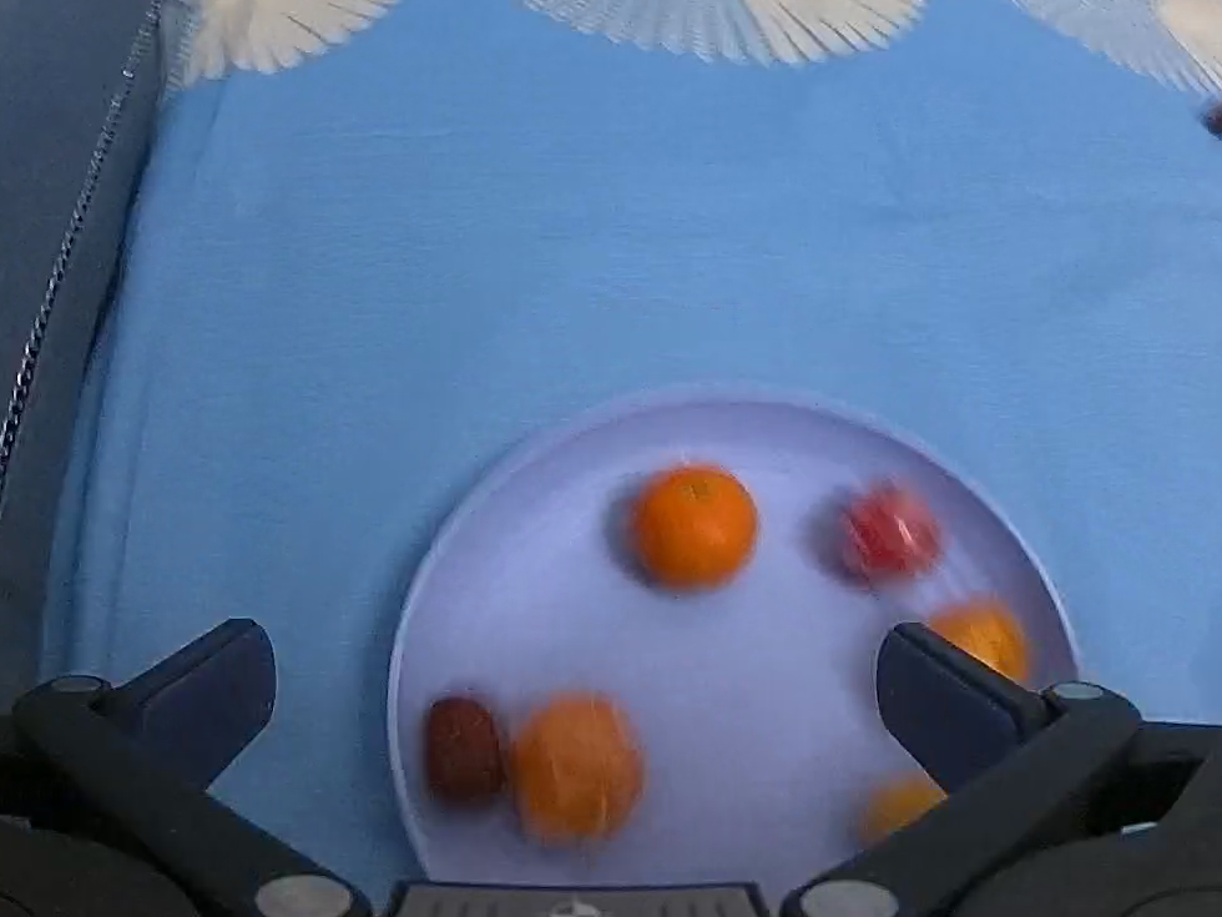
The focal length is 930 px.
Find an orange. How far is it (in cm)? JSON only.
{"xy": [696, 515], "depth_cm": 26.4}
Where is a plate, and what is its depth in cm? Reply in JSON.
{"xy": [745, 684], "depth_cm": 25.9}
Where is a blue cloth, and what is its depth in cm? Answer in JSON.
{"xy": [481, 222], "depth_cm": 36.6}
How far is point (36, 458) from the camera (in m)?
0.268
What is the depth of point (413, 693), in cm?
23.8
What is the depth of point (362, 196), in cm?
37.2
